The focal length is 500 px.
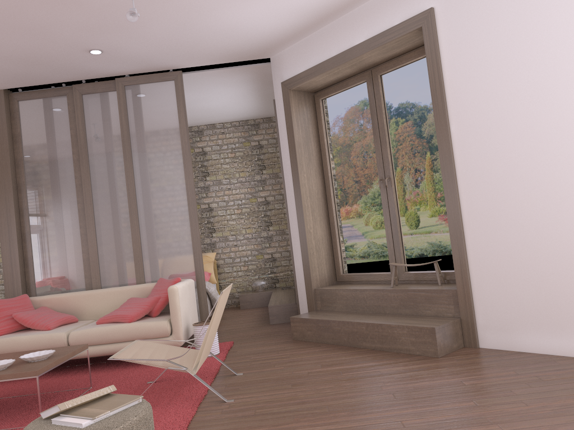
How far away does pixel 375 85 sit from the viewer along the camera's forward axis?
5.19 meters

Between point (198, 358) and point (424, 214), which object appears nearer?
point (198, 358)

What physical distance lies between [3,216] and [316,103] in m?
3.93

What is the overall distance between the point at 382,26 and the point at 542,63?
1.59 metres

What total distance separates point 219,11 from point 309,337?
130 inches

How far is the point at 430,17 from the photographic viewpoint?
4221mm

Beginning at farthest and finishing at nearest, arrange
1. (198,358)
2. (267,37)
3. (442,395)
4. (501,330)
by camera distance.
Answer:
(267,37) > (501,330) > (198,358) > (442,395)

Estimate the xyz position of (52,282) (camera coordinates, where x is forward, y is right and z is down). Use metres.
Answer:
(5.94, -2.80, 0.81)

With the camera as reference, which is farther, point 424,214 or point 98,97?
point 98,97

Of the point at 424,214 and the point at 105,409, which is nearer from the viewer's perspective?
the point at 105,409

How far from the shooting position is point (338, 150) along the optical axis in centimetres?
567

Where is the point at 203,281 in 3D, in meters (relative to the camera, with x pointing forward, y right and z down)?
(5.82, -0.98, 0.78)

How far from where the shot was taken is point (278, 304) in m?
6.41

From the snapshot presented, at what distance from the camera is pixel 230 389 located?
3726 mm

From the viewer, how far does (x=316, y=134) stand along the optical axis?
5866mm

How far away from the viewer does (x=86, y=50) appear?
16.8ft

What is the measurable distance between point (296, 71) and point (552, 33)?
2.74 meters

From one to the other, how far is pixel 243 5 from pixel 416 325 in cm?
322

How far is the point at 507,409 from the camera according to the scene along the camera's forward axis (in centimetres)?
275

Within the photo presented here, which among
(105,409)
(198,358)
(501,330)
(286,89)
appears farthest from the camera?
(286,89)

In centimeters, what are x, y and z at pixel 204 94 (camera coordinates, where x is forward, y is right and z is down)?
(706, -118, -171)

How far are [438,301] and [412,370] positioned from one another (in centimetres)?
90

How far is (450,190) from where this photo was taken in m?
4.17
